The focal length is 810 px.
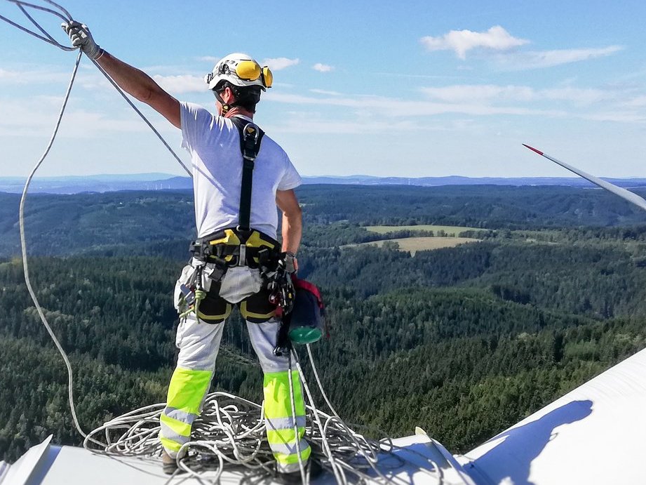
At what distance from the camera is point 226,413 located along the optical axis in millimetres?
5762

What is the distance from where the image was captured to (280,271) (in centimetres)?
528

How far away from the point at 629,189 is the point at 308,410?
661 inches

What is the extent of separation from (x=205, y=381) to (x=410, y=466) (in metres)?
1.40

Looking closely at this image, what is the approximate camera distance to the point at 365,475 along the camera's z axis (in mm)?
4944

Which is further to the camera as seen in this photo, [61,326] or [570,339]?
[570,339]

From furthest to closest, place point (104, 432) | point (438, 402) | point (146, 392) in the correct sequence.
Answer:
point (438, 402)
point (146, 392)
point (104, 432)

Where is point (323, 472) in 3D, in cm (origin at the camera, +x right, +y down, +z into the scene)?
(0, 145, 511)

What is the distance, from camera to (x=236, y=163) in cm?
510

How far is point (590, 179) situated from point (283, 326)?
627 inches

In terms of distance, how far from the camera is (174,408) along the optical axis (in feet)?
16.8

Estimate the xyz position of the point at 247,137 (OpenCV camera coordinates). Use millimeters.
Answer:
(-484, -670, 5114)

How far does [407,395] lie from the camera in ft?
210

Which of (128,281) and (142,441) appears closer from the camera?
(142,441)

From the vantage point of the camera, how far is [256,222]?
519cm

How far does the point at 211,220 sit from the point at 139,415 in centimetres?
182

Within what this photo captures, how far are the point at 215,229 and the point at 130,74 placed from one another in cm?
110

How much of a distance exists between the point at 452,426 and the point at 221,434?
52.4m

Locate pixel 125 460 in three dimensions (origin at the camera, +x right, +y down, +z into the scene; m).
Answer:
(-1.32, 1.45, 5.30)

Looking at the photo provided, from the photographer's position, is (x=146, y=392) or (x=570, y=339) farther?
(x=570, y=339)

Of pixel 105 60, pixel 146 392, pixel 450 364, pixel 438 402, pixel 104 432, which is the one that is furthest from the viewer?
pixel 450 364

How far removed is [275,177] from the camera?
5.27 m

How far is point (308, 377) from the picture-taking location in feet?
192
